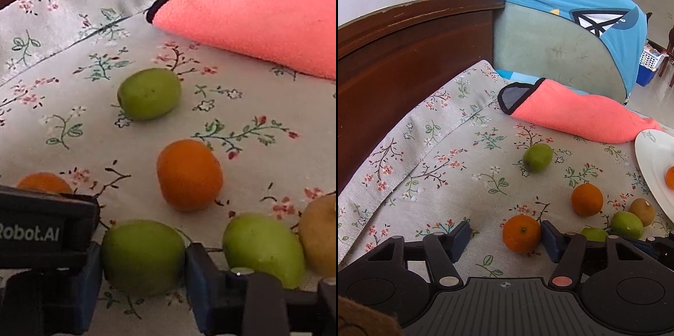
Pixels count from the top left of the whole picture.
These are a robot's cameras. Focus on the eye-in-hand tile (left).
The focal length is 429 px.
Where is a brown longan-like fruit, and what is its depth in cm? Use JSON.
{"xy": [334, 235], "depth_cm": 14.4}
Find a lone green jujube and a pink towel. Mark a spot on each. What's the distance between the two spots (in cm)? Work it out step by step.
Lone green jujube: at (148, 94), depth ≈ 23.2 cm
Pink towel: at (319, 25), depth ≈ 24.3 cm
Difference across the image ≈ 11.8 cm
Depth difference = 24.3 - 23.2 = 1.1 cm
Straight-line distance = sqrt(difference across the image^2 + depth difference^2) = sqrt(11.8^2 + 1.1^2) = 11.9 cm
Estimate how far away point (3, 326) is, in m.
0.070
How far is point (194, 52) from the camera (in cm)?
28.8
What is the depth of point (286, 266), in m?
0.143
